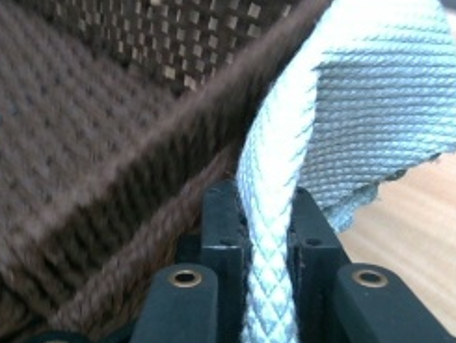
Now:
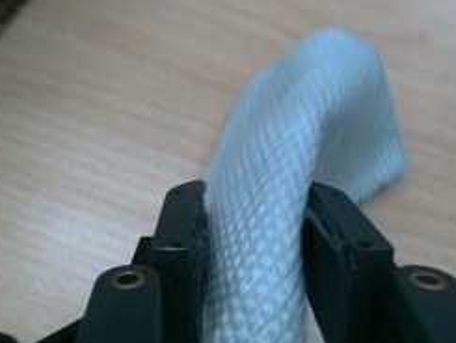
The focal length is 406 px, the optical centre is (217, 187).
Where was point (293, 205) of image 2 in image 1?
moved
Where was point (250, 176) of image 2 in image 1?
moved
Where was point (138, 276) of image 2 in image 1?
on the gripper
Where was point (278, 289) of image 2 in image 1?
moved
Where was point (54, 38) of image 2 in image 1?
hidden
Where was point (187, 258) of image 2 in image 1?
on the gripper
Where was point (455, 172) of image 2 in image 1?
out of view
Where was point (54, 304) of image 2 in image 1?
out of view
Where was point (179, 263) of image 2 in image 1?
on the gripper
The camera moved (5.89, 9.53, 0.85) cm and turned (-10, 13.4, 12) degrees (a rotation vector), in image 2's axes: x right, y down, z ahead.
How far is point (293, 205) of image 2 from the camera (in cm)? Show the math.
Match in image 1: it moved, so can't triangulate
Depth by eye ≈ 8.7 cm
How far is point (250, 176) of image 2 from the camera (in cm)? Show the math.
Match in image 1: it moved, so can't triangulate
Depth by eye ≈ 9.2 cm
